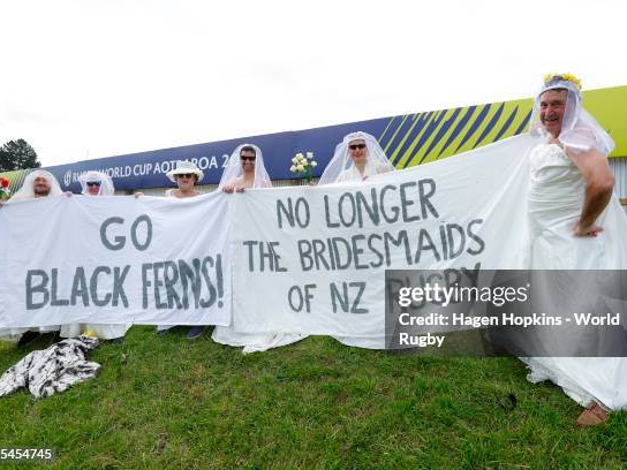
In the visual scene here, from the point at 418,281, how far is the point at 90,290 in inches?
131

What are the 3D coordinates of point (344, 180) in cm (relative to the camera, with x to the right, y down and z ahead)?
(34, -61, 364)

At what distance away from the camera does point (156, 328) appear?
3834mm

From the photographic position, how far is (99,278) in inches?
138

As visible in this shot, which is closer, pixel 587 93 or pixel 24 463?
pixel 24 463

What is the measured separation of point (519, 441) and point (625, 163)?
6803 millimetres

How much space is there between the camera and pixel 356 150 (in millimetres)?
3680

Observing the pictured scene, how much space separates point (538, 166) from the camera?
6.97ft

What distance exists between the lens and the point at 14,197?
3634 mm

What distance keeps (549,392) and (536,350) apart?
273mm

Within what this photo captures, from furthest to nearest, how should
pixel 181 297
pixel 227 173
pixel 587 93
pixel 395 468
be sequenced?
pixel 587 93 → pixel 227 173 → pixel 181 297 → pixel 395 468

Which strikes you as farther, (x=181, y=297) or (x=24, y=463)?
(x=181, y=297)

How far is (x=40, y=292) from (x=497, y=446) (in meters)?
4.22

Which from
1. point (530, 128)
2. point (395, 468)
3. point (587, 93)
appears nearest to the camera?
point (395, 468)

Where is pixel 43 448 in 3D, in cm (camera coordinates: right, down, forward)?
(-163, 129, 202)

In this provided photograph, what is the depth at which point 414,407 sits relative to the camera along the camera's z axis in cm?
208

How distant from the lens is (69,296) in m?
3.48

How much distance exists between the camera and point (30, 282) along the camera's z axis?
3474 millimetres

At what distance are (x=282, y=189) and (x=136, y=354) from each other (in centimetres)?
210

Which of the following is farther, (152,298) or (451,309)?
(152,298)

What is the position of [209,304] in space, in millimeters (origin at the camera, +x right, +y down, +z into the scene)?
(-1048, 702, 3328)

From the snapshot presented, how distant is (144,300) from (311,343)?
5.89ft

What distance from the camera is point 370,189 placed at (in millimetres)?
3064
